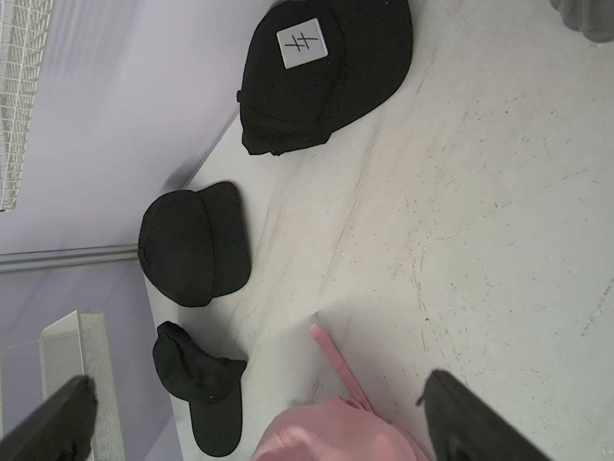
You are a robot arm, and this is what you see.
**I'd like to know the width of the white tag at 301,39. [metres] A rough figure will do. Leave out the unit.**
0.05

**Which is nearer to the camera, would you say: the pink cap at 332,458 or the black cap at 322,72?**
pink cap

